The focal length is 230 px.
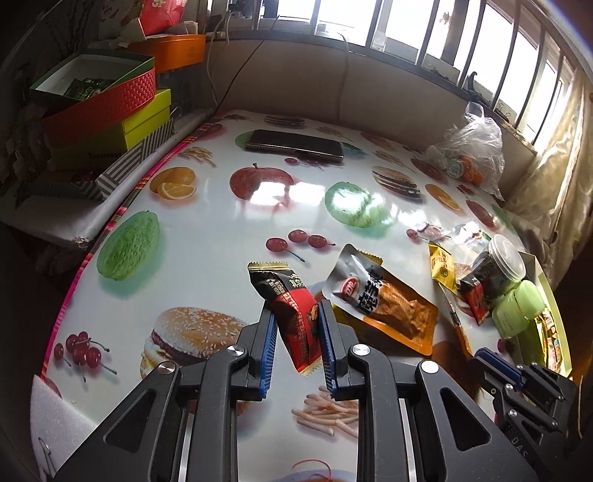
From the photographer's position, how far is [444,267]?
0.694 ft

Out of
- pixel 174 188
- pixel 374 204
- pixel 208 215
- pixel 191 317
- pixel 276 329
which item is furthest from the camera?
pixel 374 204

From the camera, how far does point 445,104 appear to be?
418 mm

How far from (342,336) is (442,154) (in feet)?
1.781

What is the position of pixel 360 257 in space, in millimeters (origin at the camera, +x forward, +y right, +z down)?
(187, 55, 7)

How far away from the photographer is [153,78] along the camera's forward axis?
22.6 centimetres

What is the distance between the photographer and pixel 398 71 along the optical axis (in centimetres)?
38.9

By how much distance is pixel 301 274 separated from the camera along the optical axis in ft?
0.671

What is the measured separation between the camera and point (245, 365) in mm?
73

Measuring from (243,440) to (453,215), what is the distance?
41.8cm

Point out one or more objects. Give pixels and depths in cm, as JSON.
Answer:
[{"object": "phone", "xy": [294, 145], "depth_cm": 35.2}, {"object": "fruit-print table", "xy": [208, 230], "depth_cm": 21.9}, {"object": "plastic bag", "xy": [471, 148], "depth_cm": 37.2}]

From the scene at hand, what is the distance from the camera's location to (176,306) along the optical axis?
0.536 ft

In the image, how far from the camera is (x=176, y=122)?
0.405m

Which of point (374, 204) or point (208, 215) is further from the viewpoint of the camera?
point (374, 204)

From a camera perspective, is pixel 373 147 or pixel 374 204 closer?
pixel 374 204

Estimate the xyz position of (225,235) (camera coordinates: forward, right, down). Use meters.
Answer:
(0.218, -0.068, -0.013)

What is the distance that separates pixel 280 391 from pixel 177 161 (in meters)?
0.325

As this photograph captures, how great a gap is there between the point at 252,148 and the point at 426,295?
0.326 meters
